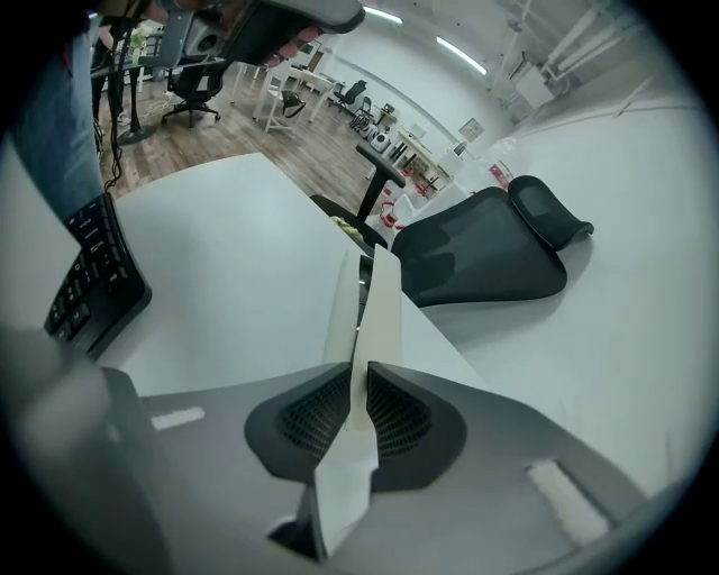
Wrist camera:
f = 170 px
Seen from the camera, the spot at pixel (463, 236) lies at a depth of 53.1 cm.
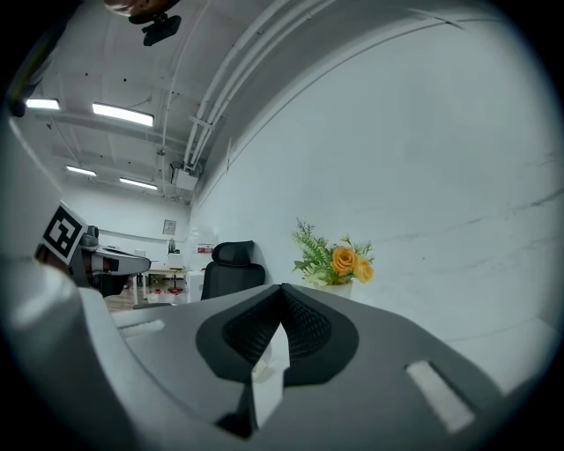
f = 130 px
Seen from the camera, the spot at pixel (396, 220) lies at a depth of 32.0 cm.
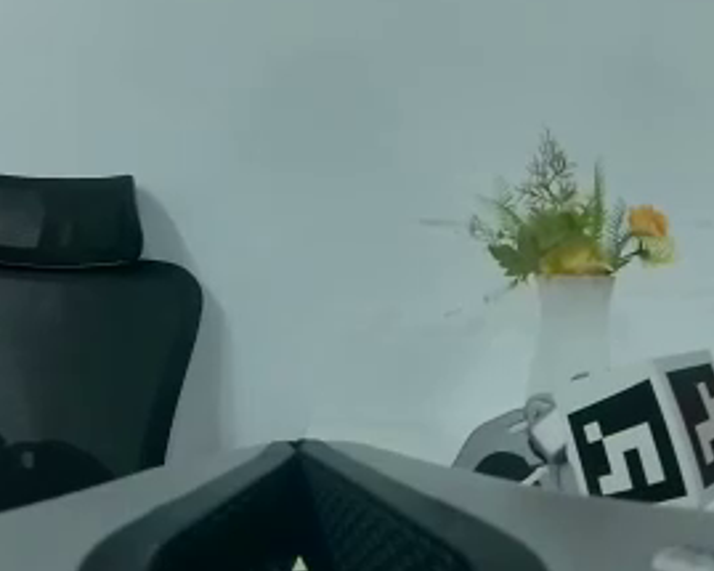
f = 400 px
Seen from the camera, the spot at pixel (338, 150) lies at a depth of 58.8 cm.
